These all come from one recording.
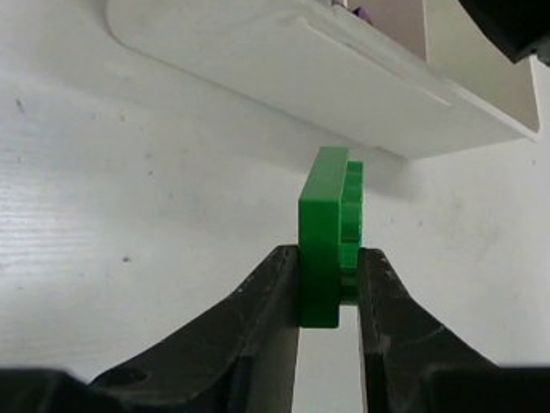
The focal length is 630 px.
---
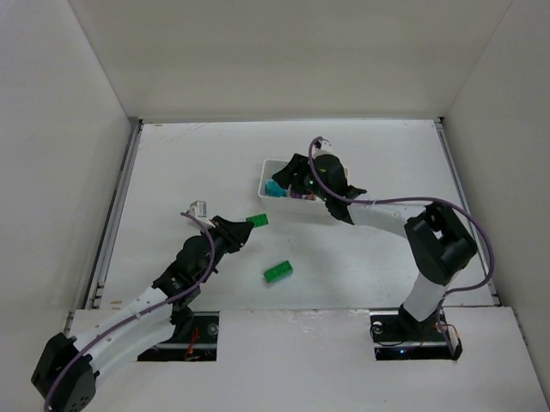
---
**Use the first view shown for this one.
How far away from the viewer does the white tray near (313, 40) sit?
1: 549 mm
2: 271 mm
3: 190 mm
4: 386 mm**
2: 271 mm

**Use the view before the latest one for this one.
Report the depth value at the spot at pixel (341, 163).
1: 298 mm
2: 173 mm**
2: 173 mm

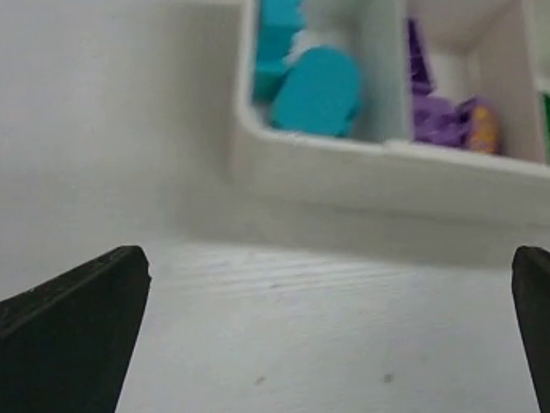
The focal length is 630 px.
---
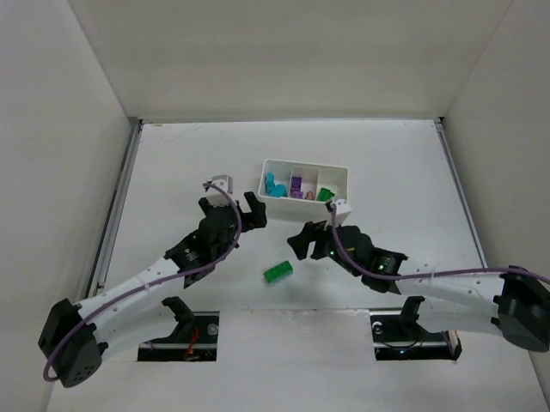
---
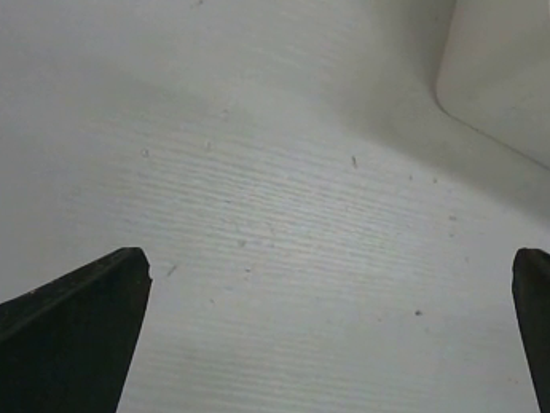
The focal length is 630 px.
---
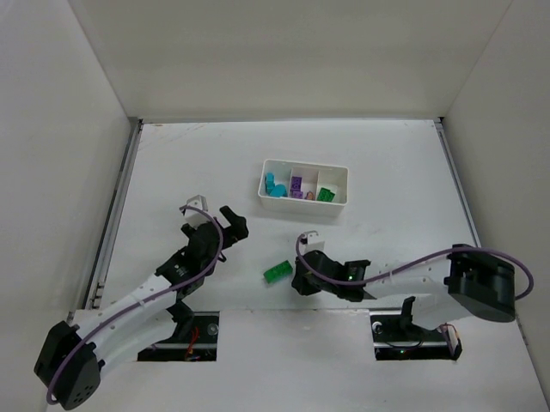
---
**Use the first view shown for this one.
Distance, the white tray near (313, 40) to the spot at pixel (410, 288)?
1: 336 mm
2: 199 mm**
2: 199 mm

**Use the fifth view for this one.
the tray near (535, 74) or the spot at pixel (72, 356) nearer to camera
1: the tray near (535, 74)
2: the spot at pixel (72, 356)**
2: the spot at pixel (72, 356)

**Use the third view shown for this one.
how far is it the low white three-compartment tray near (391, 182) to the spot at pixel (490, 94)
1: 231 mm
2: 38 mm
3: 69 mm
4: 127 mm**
4: 127 mm

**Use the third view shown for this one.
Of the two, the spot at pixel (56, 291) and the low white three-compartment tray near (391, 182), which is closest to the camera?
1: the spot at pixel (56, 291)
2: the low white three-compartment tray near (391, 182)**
1: the spot at pixel (56, 291)

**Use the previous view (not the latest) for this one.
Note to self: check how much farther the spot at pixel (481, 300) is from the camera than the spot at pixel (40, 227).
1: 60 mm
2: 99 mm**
1: 60 mm

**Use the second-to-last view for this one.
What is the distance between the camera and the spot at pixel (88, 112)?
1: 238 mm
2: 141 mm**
1: 238 mm

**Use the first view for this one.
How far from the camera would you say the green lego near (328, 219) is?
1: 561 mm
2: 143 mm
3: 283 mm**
2: 143 mm

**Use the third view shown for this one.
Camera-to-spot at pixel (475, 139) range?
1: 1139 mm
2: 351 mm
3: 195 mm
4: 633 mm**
2: 351 mm

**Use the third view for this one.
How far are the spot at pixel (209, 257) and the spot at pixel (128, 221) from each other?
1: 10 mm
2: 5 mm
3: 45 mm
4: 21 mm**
3: 45 mm

